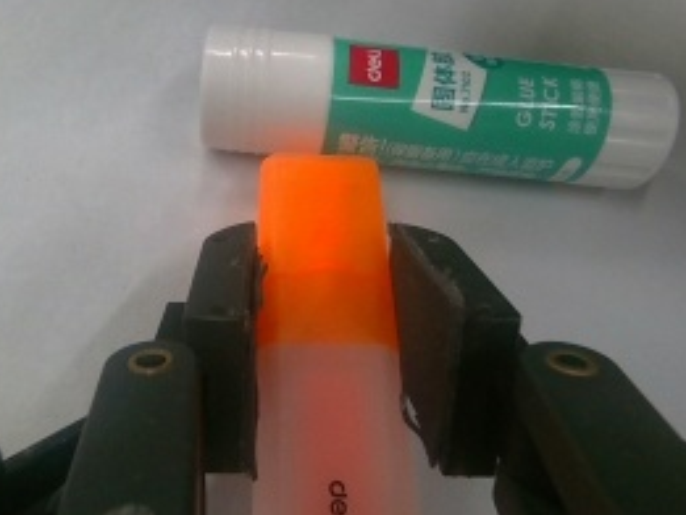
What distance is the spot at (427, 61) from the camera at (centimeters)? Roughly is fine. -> approximately 12 centimetres
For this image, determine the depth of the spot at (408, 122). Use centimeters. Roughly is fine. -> approximately 12 centimetres
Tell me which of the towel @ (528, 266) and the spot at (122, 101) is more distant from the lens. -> no towel in this image
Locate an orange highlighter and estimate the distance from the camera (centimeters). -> (321, 345), 8 centimetres
